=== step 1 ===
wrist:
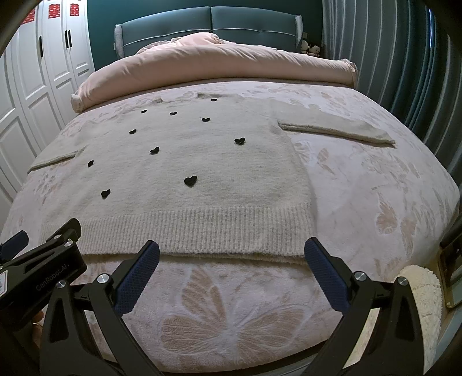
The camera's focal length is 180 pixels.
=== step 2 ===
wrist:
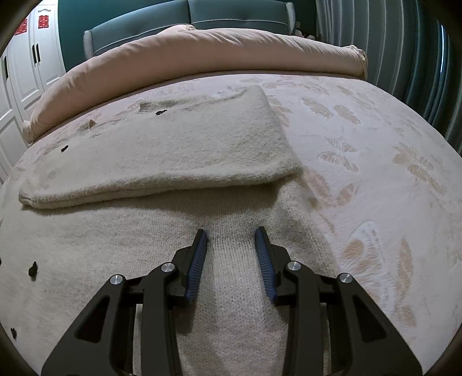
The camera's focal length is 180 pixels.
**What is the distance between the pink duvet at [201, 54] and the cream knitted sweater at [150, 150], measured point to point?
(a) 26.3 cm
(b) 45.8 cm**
b

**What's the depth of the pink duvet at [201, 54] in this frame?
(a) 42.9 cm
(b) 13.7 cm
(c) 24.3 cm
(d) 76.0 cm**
a

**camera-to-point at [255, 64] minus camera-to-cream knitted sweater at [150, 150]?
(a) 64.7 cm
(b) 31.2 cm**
b

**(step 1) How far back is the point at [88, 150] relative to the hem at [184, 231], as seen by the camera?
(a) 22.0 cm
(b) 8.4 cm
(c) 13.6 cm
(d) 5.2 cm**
c

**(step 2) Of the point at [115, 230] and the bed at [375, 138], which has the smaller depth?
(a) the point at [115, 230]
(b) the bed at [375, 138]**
a

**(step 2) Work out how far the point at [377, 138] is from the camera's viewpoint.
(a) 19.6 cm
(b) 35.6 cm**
a

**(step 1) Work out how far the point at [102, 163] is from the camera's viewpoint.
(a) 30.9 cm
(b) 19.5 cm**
a

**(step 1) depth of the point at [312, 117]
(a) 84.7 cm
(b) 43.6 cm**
b

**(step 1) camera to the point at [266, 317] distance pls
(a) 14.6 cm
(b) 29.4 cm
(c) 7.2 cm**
a

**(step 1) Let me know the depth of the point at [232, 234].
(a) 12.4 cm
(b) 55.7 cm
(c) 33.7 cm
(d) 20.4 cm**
d

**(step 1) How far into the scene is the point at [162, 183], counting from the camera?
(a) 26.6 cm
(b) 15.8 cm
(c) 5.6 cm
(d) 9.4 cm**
a

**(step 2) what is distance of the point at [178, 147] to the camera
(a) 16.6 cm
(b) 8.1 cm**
a

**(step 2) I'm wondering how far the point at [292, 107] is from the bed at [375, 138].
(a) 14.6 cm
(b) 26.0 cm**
a

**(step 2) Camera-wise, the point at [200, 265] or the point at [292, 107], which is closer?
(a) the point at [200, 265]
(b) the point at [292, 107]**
a

